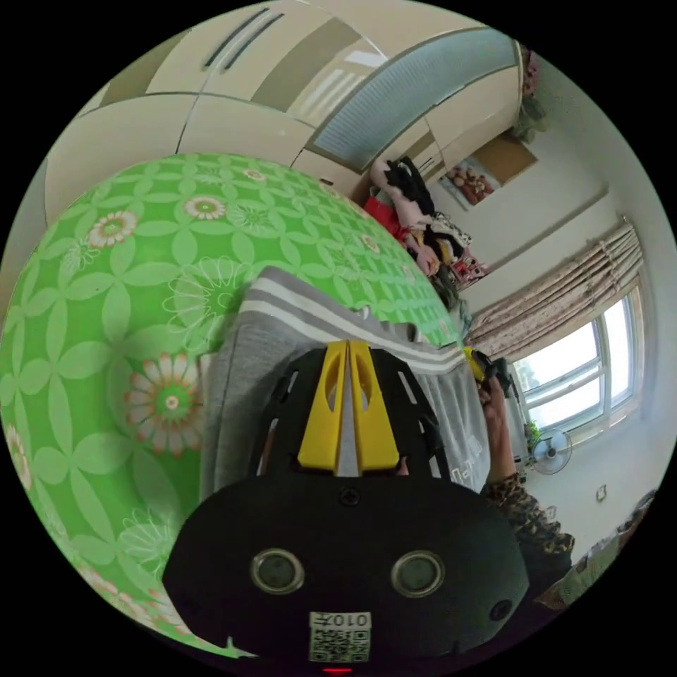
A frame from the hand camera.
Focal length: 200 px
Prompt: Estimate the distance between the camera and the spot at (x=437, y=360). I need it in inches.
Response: Roughly 15.6 inches

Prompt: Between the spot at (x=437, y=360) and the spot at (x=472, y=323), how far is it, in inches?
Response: Roughly 68.9 inches

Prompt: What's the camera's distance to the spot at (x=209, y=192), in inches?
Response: Roughly 9.2 inches

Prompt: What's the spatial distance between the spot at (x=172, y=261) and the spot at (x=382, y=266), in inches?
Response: Roughly 19.0 inches

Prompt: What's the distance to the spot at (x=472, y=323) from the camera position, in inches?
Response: Roughly 67.8 inches

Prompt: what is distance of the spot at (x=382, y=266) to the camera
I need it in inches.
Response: Roughly 20.4 inches

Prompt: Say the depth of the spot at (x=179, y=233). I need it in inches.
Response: Roughly 7.1 inches

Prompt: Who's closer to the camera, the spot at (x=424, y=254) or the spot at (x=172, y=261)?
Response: The spot at (x=172, y=261)

